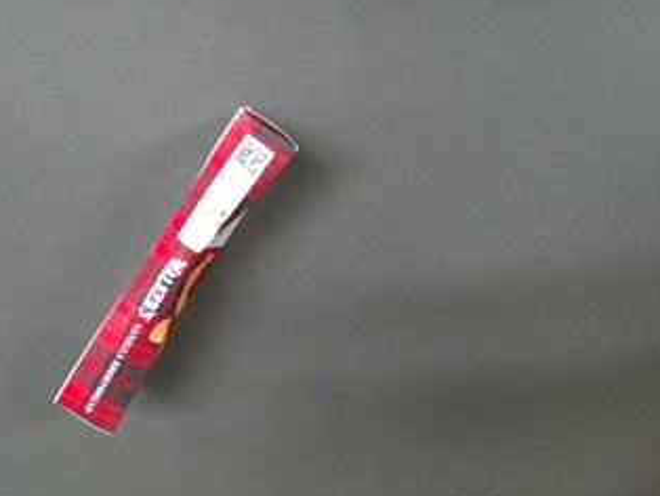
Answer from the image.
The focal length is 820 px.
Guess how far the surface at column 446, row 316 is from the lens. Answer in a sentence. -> That's 22.8 inches.
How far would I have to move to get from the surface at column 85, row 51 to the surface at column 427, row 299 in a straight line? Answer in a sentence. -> It comes to 11.3 inches.
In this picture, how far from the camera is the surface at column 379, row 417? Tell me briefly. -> Estimated at 23.3 inches.
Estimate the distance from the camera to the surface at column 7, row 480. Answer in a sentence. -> I'd say 22.6 inches.
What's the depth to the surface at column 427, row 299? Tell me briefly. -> Close to 22.7 inches.
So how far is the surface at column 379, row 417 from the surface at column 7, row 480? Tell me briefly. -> Estimated: 10.8 inches.
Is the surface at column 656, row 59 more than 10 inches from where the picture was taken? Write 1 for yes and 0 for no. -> 1
